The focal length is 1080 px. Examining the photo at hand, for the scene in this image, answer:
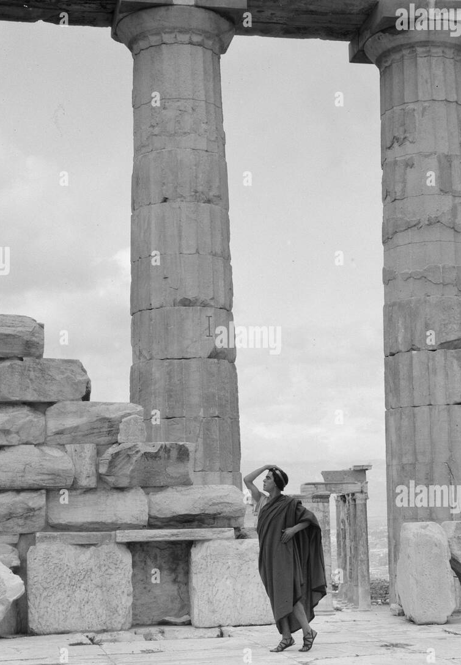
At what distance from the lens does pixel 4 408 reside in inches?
403

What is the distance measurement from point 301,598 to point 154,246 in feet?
31.6

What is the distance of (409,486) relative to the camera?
18129mm

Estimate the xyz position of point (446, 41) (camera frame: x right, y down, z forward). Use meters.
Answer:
(3.79, -5.11, 19.16)

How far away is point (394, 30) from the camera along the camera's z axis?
19022mm

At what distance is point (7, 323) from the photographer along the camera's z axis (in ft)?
34.2

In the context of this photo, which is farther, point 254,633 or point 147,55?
point 147,55

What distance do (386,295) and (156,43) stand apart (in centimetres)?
581

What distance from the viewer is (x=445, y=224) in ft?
61.2

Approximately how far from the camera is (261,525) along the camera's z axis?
9.17 m

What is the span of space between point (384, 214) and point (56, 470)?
35.3ft

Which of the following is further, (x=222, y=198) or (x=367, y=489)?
(x=367, y=489)

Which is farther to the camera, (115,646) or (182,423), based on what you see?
(182,423)

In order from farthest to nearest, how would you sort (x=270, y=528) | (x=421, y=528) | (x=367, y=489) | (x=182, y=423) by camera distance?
(x=367, y=489) → (x=182, y=423) → (x=421, y=528) → (x=270, y=528)

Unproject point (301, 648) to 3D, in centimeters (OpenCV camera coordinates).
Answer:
(59, 262, 891)

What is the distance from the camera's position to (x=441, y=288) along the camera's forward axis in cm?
1844

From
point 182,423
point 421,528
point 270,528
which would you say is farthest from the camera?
point 182,423

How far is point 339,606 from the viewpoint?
26.0m

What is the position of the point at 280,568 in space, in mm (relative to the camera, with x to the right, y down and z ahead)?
(418, 1958, 8921)

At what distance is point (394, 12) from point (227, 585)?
1176 cm

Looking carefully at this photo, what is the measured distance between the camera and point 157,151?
17.9 m

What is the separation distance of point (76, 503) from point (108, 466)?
498 millimetres

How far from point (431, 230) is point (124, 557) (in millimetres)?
10370
